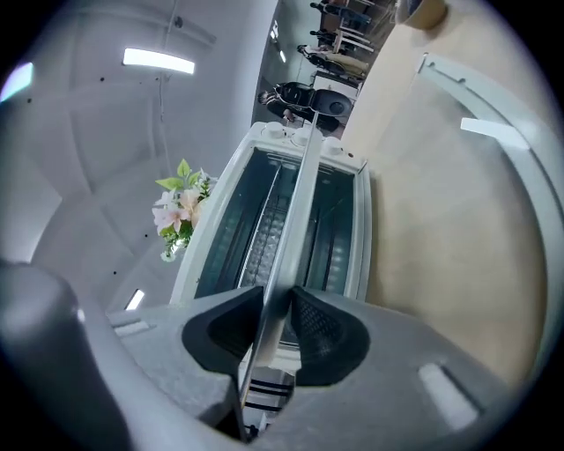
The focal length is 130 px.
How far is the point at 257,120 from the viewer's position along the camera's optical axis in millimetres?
2890

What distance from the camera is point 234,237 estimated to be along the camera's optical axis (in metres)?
0.259

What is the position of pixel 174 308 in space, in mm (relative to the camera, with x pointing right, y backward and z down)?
(-51, -48, 41)

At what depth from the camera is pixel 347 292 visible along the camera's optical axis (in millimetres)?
168

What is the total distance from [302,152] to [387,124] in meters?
0.186

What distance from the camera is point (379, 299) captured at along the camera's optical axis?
0.442 ft

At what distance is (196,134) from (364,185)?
387.9 centimetres

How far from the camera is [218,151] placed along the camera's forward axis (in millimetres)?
3008

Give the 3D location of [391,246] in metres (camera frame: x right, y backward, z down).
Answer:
(0.149, -0.145, 0.030)

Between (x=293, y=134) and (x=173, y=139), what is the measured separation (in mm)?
3470

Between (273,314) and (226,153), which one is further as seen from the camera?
(226,153)

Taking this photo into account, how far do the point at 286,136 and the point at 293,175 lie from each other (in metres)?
0.088

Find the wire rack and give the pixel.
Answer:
[263,240]

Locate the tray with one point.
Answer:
[299,189]

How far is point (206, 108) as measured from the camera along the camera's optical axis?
2220 mm

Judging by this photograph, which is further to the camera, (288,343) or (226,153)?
(226,153)

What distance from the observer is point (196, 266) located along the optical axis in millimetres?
165

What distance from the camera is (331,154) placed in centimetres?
23.8

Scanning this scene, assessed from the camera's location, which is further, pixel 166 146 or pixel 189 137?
pixel 189 137
